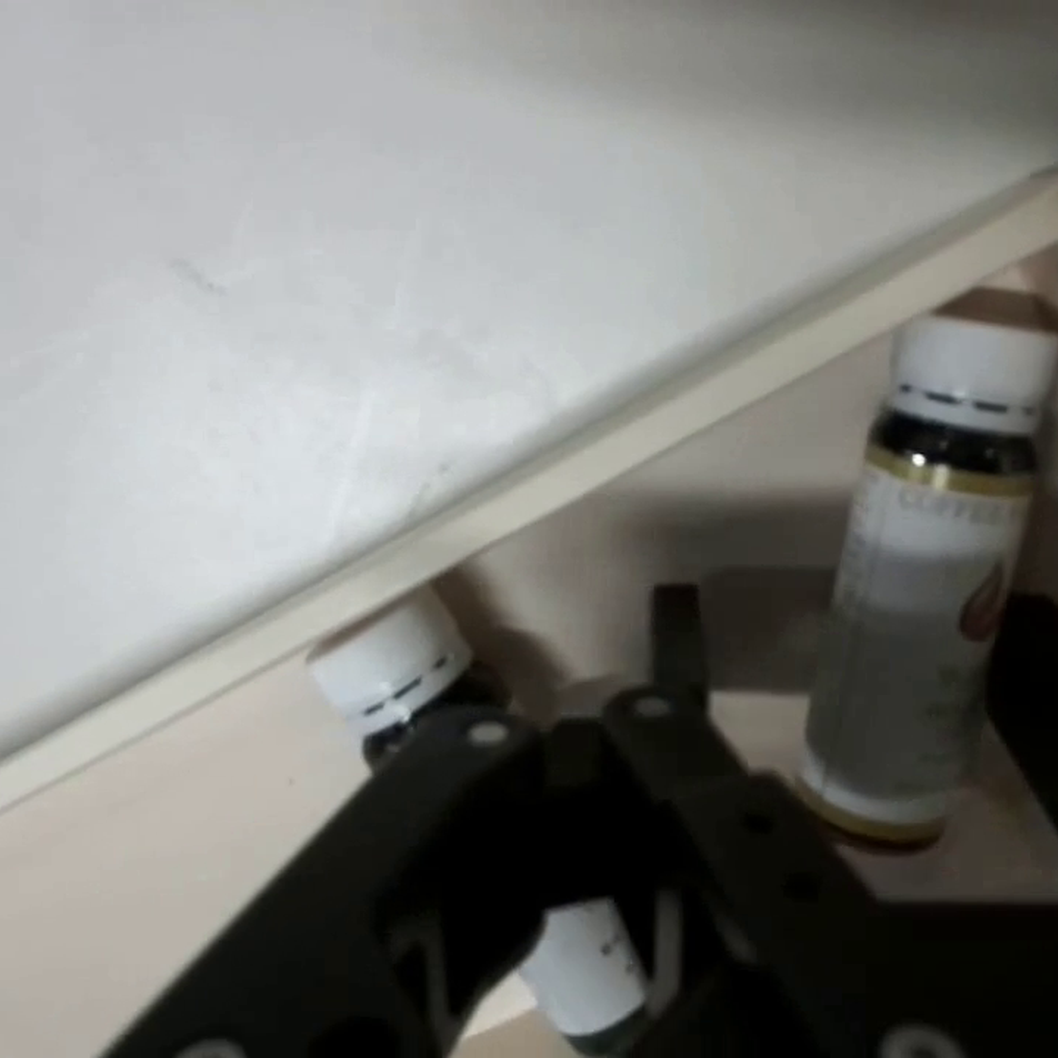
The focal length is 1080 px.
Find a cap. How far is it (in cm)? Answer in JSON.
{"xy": [390, 663], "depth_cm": 15.8}
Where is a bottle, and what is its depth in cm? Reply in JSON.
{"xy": [944, 494], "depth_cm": 14.5}
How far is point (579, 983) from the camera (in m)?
0.17
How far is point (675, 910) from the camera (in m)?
0.10
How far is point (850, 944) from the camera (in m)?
0.08
